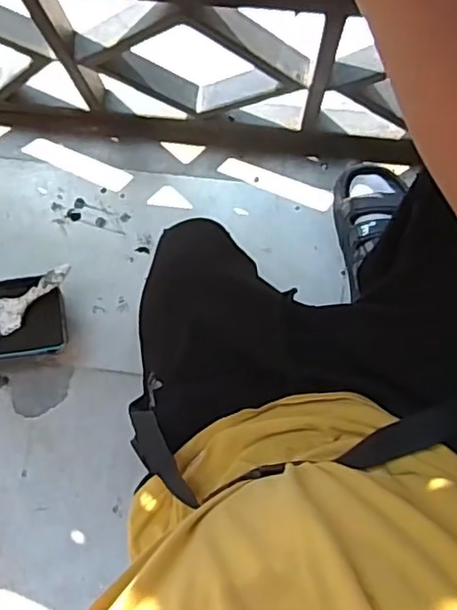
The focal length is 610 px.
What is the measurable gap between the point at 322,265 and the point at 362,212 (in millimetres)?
100

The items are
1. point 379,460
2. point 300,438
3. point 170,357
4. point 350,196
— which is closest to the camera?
point 379,460

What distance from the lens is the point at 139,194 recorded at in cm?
93.1

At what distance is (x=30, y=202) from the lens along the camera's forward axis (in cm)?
93.7

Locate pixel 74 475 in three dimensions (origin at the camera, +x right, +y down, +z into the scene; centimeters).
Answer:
(-23.0, 25.5, 90.2)

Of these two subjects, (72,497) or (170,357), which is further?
(72,497)

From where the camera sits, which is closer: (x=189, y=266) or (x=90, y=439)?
(x=189, y=266)

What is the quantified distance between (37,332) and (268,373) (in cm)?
44.8

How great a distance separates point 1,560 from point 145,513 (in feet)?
1.437

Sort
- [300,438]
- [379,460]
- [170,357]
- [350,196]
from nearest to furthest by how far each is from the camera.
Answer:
[379,460] → [300,438] → [170,357] → [350,196]

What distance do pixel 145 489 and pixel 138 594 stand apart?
0.993ft

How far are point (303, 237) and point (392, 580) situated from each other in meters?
0.691

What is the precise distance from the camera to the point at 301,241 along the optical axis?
0.914 meters

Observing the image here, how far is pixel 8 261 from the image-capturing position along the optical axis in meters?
0.931

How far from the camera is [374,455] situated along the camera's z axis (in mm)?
476

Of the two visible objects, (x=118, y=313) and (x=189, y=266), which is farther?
(x=118, y=313)

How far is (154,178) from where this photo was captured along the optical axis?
3.058 feet

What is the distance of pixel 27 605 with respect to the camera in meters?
0.891

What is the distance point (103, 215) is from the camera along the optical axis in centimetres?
93.3

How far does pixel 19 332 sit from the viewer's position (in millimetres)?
900

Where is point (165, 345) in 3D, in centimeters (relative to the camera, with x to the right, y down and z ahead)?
(-7.4, 4.8, 71.2)

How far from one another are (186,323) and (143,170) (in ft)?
1.087

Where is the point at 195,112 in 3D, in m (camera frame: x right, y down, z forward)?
(-0.046, -0.269, 0.862)
